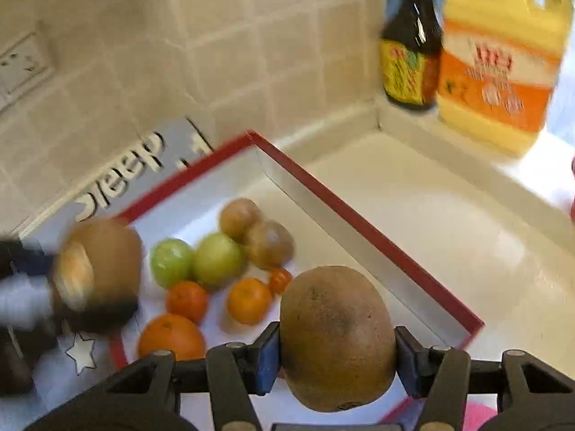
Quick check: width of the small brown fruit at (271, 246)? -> Probably around 0.043 meters.
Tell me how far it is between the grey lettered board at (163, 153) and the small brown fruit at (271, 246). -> Roughly 0.253 meters.
